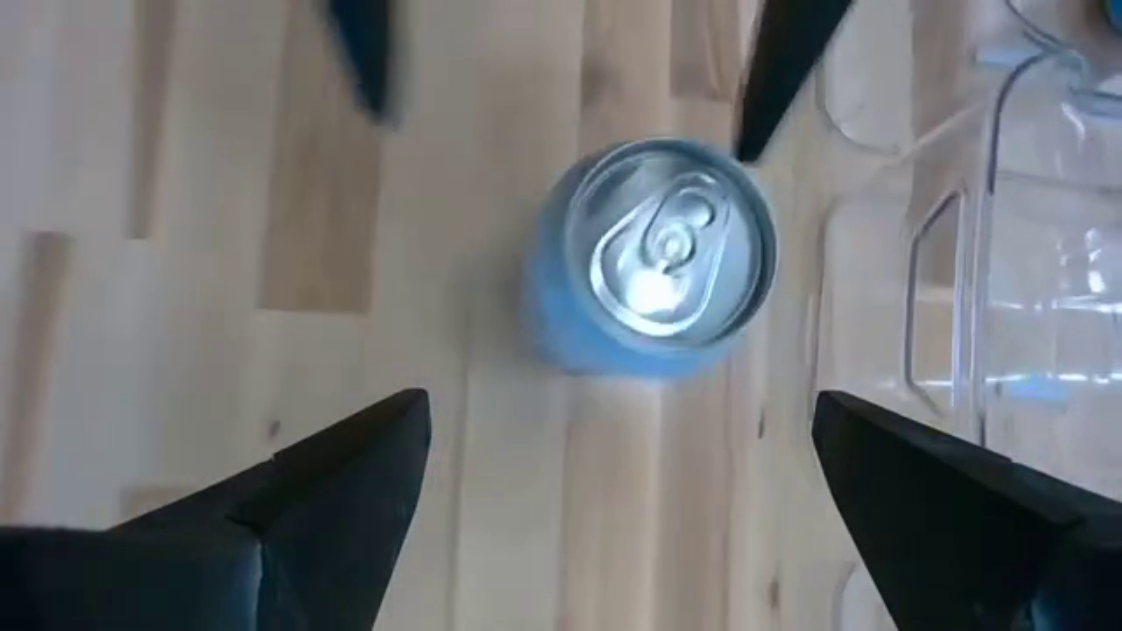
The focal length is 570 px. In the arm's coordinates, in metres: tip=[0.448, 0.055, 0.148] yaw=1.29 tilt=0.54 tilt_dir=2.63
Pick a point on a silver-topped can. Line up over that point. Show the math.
Silver-topped can: at (653, 253)
Going straight down, the gripper lands at: (552, 415)
Offset right in the image ≈ 0.012 m
Offset up in the image ≈ 0.039 m
Image right, in the arm's axes = (cos(yaw), sin(yaw)) = (cos(1.29), sin(1.29)) = (0.277, 0.961)
Image up, in the arm's axes = (-sin(yaw), cos(yaw)) = (-0.961, 0.277)
Move = offset right * image right + offset up * image up = 0.012 * (0.277, 0.961) + 0.039 * (-0.961, 0.277) = (-0.034, 0.022) m
Target = tip + move = (0.448, 0.055) + (-0.034, 0.022) = (0.414, 0.077) m
Distance to move = sqrt((-0.034)^2 + 0.022^2) = 0.040 m
Lined up before moving (within 0.02 m)? 0.040 >= 0.02, so no
